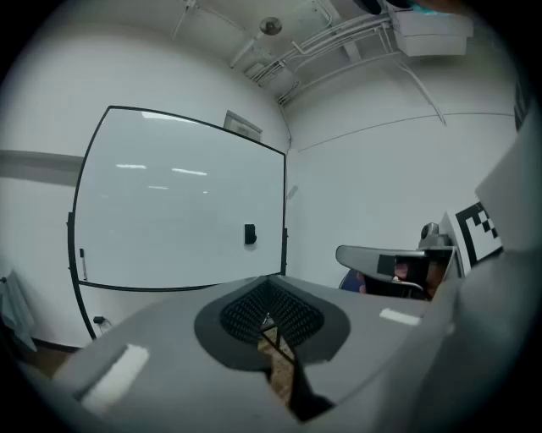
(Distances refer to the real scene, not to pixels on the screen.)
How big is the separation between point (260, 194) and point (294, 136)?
1334 mm

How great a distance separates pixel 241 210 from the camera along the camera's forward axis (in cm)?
71.2

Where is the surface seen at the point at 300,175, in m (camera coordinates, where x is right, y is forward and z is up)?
(0.369, 1.533, 0.496)

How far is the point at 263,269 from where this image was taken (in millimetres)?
772

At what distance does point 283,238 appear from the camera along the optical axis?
887 millimetres

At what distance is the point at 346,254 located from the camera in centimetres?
12.2

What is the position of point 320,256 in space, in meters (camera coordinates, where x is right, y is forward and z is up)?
(0.540, 1.296, -0.452)

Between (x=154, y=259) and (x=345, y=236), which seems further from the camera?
(x=345, y=236)

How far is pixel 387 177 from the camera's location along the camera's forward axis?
91.9 cm

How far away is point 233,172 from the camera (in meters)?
0.692

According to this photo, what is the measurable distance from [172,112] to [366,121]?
72.32 inches

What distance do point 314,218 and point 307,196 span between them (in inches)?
10.68

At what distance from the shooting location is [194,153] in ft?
1.842

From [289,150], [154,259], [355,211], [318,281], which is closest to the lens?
[154,259]

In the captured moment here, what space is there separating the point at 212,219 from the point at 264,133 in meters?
1.249

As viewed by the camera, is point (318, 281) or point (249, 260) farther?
point (318, 281)

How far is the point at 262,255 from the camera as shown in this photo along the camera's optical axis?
77.6 cm

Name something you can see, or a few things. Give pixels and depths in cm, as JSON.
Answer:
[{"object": "eraser", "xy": [250, 234], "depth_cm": 69.2}, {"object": "whiteboard", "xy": [170, 204], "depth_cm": 49.3}]
